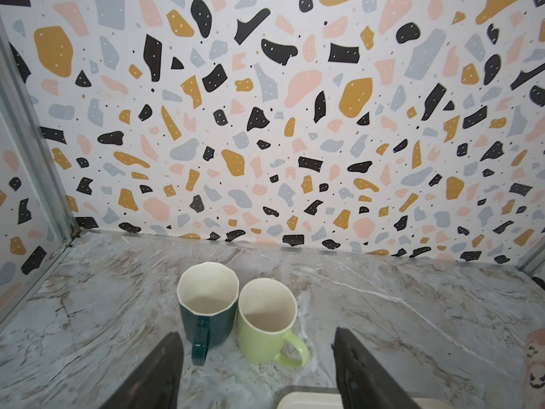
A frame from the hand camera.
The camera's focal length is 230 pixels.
In this image, the depth of the dark teal mug seen at [207, 290] is roughly 0.365 m.
The breadth of the dark teal mug seen at [207, 290] is about 0.072 m.
Weighing the handle seen at [202, 333] against the light green mug seen at [267, 303] for camera distance, the nearer is the handle.
